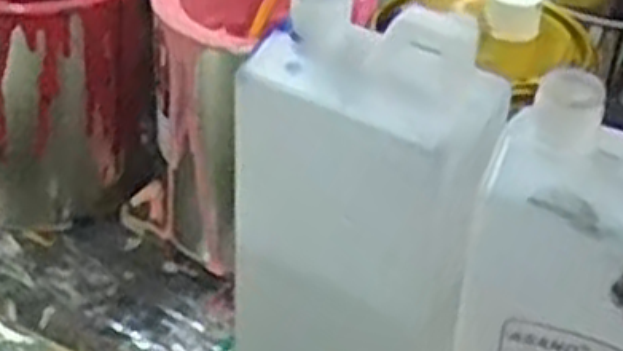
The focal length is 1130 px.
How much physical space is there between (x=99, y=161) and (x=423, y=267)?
0.875ft

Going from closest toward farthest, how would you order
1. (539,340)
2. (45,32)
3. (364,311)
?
(539,340) → (364,311) → (45,32)

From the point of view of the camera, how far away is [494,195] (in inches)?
15.19

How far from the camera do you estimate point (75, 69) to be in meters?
0.593

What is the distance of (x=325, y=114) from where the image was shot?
0.420m

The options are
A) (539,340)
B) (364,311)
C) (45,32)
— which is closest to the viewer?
(539,340)

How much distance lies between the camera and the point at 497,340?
16.62 inches

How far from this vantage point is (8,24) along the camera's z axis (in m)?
0.563

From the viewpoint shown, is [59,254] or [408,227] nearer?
[408,227]

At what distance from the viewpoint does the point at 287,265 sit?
46.9cm

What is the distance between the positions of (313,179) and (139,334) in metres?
0.190

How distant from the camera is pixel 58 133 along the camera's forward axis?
62.0 centimetres

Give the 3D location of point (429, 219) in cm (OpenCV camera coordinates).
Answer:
(4.3, 1.6, 41.8)

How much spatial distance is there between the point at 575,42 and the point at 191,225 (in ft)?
0.720

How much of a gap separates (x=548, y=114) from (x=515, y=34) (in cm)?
14.2

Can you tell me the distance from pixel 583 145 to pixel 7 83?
0.322 metres

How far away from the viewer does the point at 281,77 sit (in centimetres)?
42.7

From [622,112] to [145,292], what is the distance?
26.7cm

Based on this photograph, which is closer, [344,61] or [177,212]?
[344,61]

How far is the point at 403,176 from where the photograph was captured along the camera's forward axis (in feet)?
1.355

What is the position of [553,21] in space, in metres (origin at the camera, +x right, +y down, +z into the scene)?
(0.115, -0.073, 0.533)

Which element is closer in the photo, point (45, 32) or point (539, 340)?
point (539, 340)

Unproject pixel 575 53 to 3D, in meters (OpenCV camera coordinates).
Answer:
(0.125, -0.058, 0.531)
